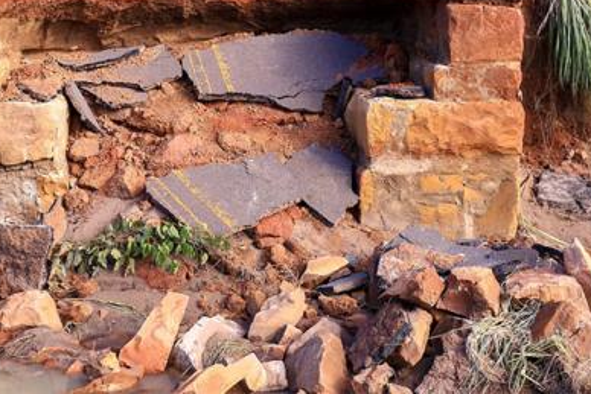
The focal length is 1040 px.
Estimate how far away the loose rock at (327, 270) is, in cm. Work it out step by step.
Opposite edges: (300, 281), (348, 260)
True size ≈ 24.0 cm
Apparent size = √((348 − 300)² + (281 − 260)²) = 52 px
Depth = focal length × true size / apparent size = 1040 × 24.0 / 52 = 480.0 cm
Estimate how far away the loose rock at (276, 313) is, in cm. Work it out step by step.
Opposite edges: (247, 336), (305, 294)
True size ≈ 29.8 cm
Apparent size = √((305 − 247)² + (336 − 294)²) = 72 px
Depth = focal length × true size / apparent size = 1040 × 29.8 / 72 = 430.4 cm
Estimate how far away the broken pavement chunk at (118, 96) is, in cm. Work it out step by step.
Opposite edges: (80, 88), (147, 96)
True size ≈ 36.5 cm
Apparent size = √((147 − 80)² + (96 − 88)²) = 67 px
Depth = focal length × true size / apparent size = 1040 × 36.5 / 67 = 566.6 cm
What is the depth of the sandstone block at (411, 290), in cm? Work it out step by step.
Opposite edges: (386, 288), (444, 287)
True size ≈ 22.0 cm
Apparent size = √((444 − 386)² + (288 − 287)²) = 58 px
Depth = focal length × true size / apparent size = 1040 × 22.0 / 58 = 394.5 cm
